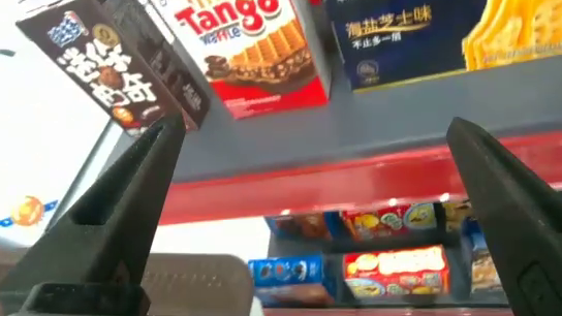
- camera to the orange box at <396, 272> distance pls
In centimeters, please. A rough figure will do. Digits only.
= 51
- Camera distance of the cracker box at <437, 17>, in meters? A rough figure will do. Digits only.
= 0.23
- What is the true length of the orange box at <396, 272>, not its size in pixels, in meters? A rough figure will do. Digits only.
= 0.15
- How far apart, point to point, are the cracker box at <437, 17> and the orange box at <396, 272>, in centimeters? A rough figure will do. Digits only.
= 40
